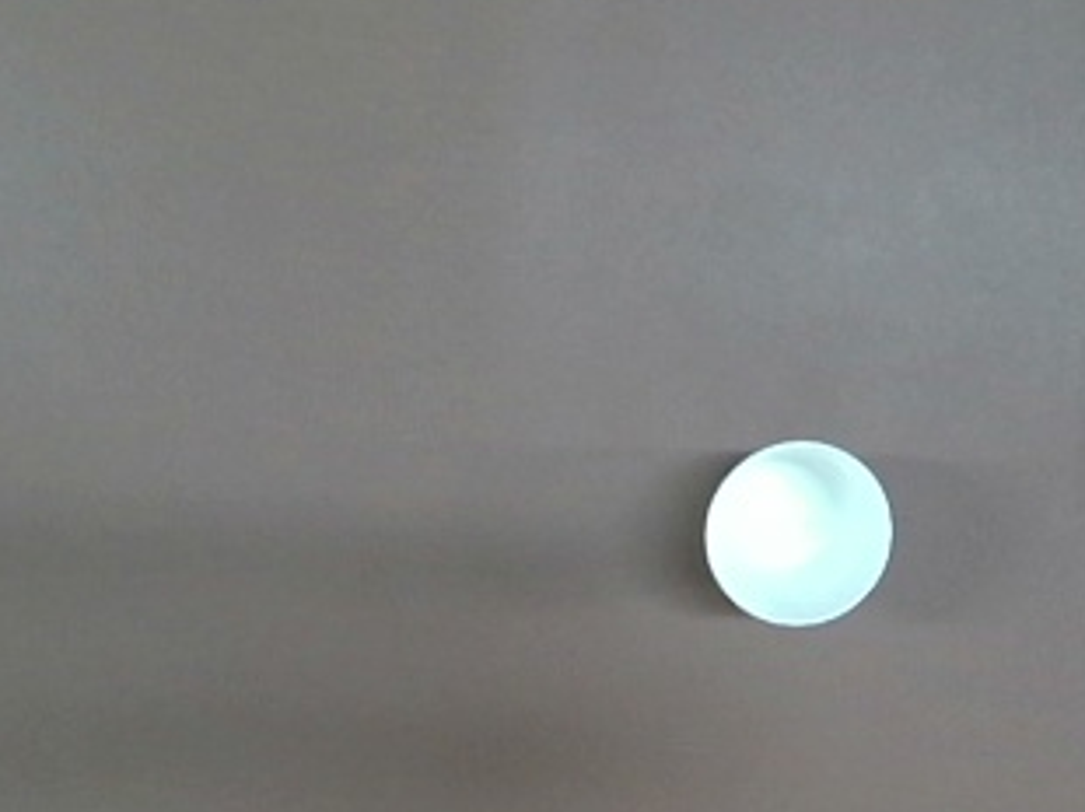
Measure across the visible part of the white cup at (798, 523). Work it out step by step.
Physical size ≈ 8.0 cm
Edges: (798, 442), (798, 624)
Apparent size = 624 - 442 = 182 px
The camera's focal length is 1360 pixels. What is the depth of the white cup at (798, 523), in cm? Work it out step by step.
Distance = focal length * physical size / apparent size = 1360 * 8.0 / 182 = 59.8 cm
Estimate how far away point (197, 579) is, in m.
0.643
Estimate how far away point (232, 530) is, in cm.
63.9
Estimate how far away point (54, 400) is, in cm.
62.9
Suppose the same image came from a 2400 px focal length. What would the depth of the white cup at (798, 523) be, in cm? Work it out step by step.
Distance = focal length * physical size / apparent size = 2400 * 8.0 / 182 = 105.5 cm
